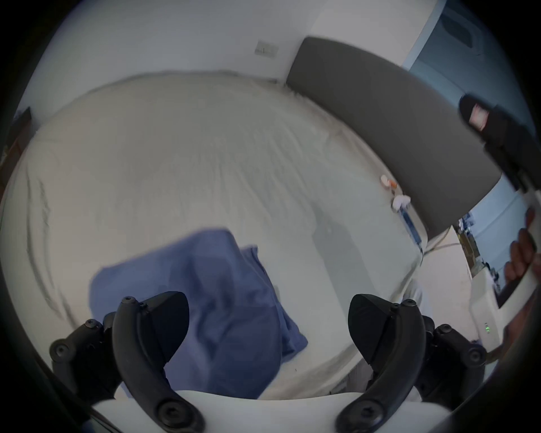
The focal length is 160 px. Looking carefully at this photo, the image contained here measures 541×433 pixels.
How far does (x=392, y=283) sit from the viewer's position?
0.288 meters

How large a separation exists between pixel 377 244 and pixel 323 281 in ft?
0.677

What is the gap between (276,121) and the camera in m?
0.492

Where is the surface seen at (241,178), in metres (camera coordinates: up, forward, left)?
(0.074, 0.295, 0.056)

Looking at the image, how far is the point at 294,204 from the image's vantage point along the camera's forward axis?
30.5cm

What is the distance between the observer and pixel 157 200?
0.702ft

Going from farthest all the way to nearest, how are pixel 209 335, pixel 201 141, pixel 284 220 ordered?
pixel 201 141 → pixel 284 220 → pixel 209 335

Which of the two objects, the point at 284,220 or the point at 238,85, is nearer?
the point at 284,220

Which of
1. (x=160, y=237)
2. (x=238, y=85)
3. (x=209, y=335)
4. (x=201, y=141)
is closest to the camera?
(x=209, y=335)

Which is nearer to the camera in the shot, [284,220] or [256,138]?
[284,220]

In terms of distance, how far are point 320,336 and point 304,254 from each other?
0.444 ft

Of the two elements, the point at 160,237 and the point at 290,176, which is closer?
the point at 160,237

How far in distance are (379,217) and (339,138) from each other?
0.415 meters

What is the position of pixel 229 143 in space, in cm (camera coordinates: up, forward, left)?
(17.4, 34.2, 9.7)

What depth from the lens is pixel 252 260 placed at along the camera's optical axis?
0.219 m

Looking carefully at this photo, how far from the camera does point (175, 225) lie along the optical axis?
207 millimetres

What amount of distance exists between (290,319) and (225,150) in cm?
33.8

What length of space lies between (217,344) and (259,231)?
0.173 meters

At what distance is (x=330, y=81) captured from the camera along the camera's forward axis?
0.717m

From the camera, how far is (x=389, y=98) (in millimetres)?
481

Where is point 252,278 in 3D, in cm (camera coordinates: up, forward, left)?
(-8.1, 20.1, 2.4)

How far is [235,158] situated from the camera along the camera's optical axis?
32.0cm

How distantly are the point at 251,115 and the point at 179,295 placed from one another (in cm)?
54.4
